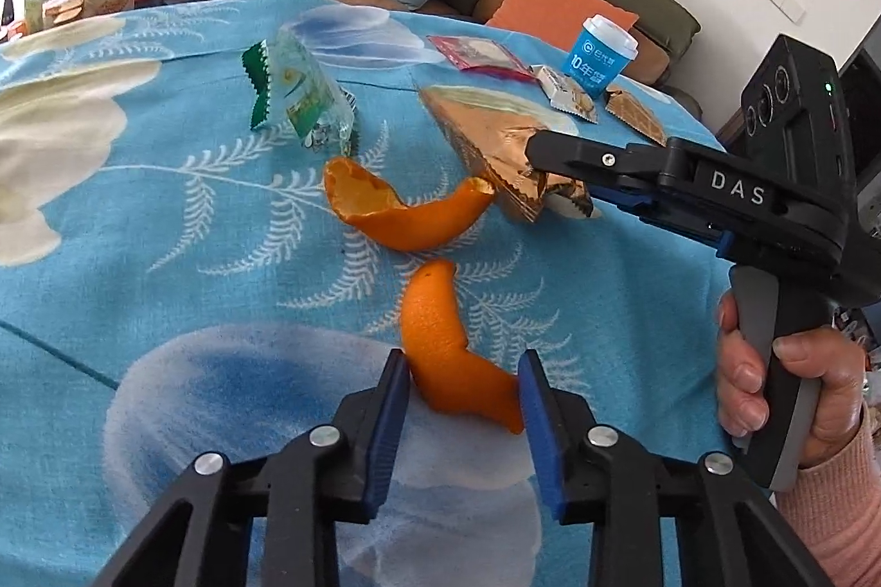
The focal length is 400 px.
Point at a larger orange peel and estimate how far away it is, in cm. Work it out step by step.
Pixel: (395, 214)
Edges: (327, 198), (476, 220)
Apparent span = sqrt((476 - 327)^2 + (220 - 198)^2) = 151 px
Physical span ≈ 5.8 cm
Depth = focal length * physical span / apparent span = 400 * 5.8 / 151 = 15.4 cm
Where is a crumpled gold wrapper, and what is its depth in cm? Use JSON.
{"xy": [491, 137], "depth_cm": 18.9}
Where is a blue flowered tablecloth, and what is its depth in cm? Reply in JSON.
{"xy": [138, 297], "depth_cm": 9.7}
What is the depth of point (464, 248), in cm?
16.9
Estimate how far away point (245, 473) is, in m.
0.068
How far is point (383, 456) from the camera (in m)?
0.081
